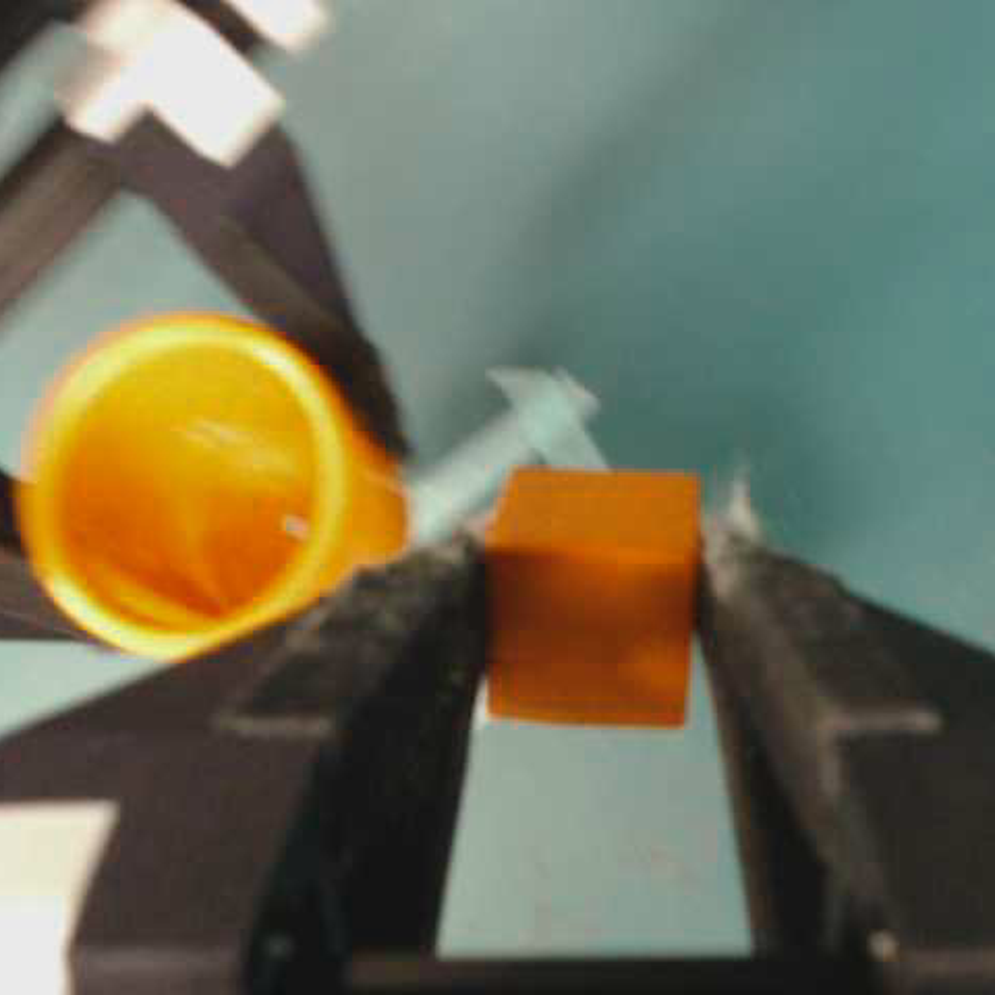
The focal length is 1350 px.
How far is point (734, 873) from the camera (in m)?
0.284
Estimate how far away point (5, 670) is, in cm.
35.6
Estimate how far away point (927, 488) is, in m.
0.286
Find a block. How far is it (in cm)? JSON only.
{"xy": [591, 595], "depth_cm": 14.4}
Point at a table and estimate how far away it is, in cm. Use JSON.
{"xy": [950, 249], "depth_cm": 29.2}
